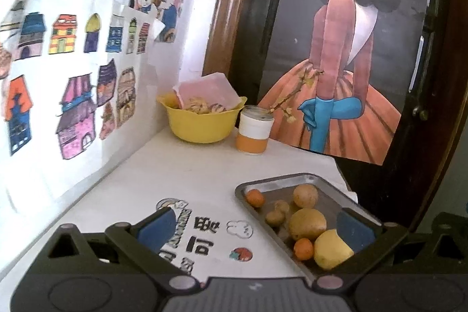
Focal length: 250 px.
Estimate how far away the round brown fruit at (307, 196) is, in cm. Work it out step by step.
Real span ≈ 4.6 cm
Opposite edges: (292, 196), (318, 196)
Span in pixels = 318 - 292 = 26 px
Distance = focal length × real span / span in pixels = 250 × 4.6 / 26 = 44.2 cm
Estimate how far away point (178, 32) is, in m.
0.594
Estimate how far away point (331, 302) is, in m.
0.050
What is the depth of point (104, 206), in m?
0.321
